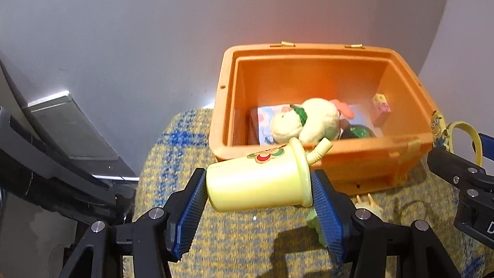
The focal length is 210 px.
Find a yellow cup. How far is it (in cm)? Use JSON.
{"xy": [258, 182], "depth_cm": 10.8}
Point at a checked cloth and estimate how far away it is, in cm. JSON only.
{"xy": [226, 265], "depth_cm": 22.5}
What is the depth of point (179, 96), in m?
0.429
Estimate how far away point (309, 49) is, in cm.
31.3
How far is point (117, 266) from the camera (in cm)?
5.3
